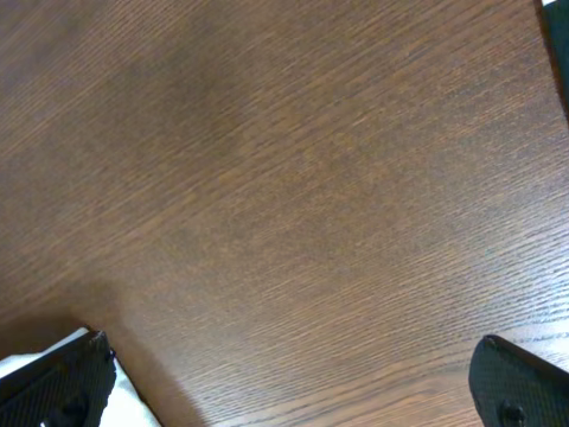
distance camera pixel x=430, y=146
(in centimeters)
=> Maybe 21.4 cm.
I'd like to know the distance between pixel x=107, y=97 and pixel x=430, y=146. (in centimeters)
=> Somewhere around 20.6 cm.
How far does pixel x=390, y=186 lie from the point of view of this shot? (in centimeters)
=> Somewhere near 22.3 cm.
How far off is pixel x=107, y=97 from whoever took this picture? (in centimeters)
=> Its depth is about 25.3 cm.
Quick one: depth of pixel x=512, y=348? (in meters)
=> Maybe 0.082 m.
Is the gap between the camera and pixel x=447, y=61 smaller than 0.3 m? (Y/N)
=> Y
